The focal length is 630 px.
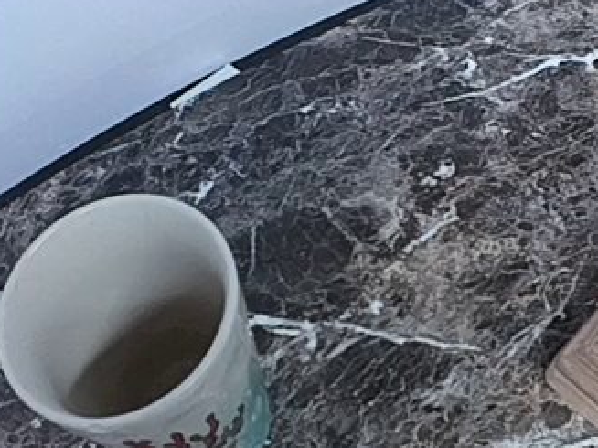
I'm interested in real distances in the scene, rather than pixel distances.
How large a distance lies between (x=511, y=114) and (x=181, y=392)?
32.7cm

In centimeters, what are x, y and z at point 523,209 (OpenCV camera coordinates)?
(14.1, -1.1, 37.9)

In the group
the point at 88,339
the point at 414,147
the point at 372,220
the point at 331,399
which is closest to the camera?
the point at 88,339

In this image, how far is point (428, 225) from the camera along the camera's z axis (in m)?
0.379

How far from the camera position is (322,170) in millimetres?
413

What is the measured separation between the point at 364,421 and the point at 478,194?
0.163m

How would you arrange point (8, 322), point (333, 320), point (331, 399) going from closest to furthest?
point (8, 322), point (331, 399), point (333, 320)

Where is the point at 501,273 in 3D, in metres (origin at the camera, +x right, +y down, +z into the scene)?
(0.119, 0.028, 0.355)

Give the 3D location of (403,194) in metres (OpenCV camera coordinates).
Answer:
(0.066, -0.019, 0.395)

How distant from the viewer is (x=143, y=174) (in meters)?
0.431

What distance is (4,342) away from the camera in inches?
8.21

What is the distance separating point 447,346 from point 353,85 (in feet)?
0.703

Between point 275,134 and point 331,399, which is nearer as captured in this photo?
point 331,399

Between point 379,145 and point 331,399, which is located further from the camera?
point 379,145

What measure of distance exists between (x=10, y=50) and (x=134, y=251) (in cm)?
22.8

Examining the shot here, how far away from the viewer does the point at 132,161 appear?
0.440 m

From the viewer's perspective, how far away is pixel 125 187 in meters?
0.427

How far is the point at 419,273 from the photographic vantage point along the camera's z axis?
361mm

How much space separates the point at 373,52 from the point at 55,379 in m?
0.346

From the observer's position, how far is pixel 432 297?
0.351 metres

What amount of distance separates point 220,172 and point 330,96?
0.327ft

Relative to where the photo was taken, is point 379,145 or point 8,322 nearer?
point 8,322

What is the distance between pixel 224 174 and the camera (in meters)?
0.421
